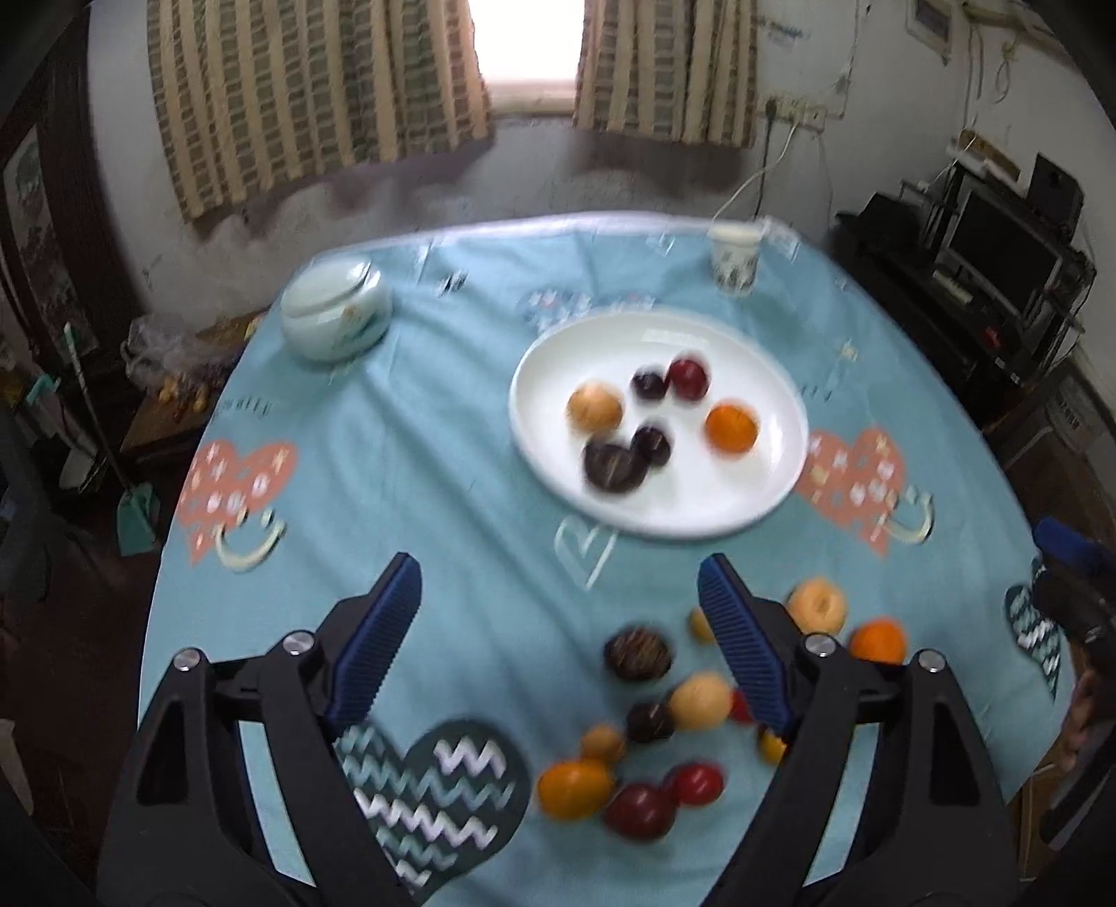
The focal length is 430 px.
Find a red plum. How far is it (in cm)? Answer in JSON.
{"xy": [689, 377], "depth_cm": 35.5}
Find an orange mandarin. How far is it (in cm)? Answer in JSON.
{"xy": [731, 426], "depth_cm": 31.9}
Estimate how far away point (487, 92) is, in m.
0.74
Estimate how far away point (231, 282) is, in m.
0.96
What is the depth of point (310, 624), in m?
0.25
